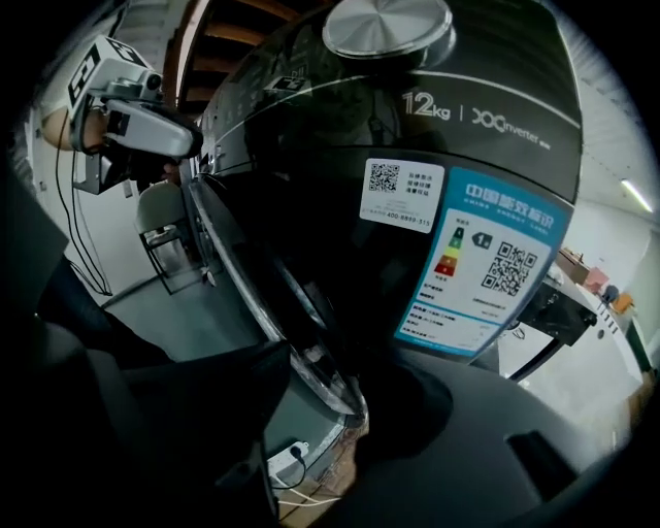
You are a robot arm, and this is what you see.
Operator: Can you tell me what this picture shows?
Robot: It is a fisheye view of a washing machine up close, with a round silver knob and stickers on its front, a robotic gripper device at the upper left and a chair in the room behind.
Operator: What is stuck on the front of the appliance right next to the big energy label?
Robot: A smaller white sticker with a QR code is next to the energy label.
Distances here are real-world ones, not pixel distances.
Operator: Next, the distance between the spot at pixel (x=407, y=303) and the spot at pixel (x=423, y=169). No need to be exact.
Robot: Roughly 3in.
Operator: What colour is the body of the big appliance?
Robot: The body of the appliance is black.
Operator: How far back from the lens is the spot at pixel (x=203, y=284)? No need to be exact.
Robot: It's 41in away.
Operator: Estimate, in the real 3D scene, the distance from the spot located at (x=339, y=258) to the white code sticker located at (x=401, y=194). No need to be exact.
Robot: It's about 2in.
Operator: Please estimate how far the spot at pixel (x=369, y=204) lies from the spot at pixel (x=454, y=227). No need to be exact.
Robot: About 2in, straight-line.
